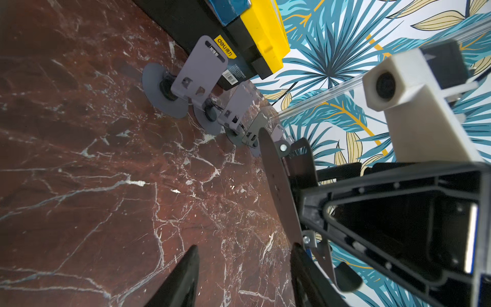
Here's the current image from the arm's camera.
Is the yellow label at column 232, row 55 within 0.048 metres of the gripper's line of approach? no
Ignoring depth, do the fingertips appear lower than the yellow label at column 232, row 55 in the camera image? yes
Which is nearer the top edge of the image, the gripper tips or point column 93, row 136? point column 93, row 136
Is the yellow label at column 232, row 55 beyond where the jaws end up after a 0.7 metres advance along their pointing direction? no
